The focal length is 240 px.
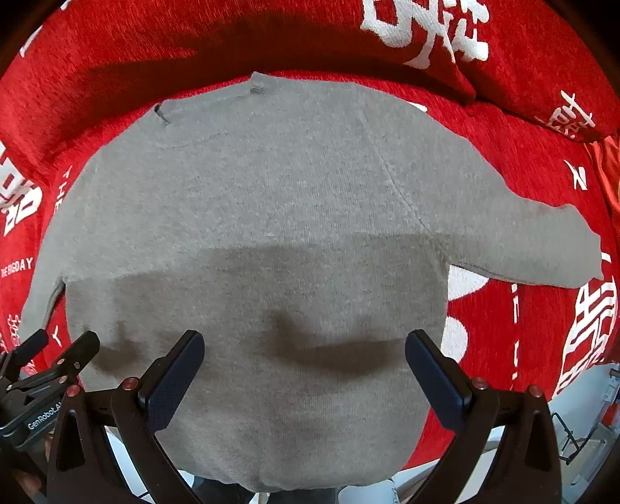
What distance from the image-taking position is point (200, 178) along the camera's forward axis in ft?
0.644

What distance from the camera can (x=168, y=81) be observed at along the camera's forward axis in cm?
19.0

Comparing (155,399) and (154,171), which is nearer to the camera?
(155,399)

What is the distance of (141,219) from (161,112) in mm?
145

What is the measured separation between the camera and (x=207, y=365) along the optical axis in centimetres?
17.5

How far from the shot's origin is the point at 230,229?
0.618 ft

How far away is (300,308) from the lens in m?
0.177

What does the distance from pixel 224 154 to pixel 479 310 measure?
0.931ft

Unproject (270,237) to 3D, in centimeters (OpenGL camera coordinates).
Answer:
(-2.8, 1.9, -18.6)

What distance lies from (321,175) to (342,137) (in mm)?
45

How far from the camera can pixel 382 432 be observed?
6.42 inches

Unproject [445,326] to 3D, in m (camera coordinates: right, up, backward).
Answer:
(0.122, -0.056, -0.178)

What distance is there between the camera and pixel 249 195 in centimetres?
19.1

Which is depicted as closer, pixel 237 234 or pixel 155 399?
pixel 155 399

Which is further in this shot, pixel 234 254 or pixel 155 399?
pixel 234 254

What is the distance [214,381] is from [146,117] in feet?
1.038

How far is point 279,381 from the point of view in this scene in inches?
6.75

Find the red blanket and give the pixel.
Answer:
(543, 116)

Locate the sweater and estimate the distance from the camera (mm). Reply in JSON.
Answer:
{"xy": [271, 216], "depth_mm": 188}
